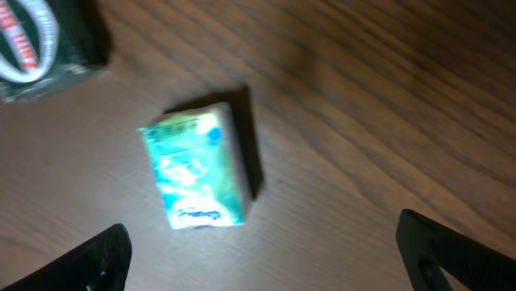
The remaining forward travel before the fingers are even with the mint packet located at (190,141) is 5.6 centimetres.
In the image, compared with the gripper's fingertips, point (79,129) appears higher.
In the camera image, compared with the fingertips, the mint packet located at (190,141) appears higher.
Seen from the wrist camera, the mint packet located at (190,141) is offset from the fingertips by 3.5 centimetres to the left.
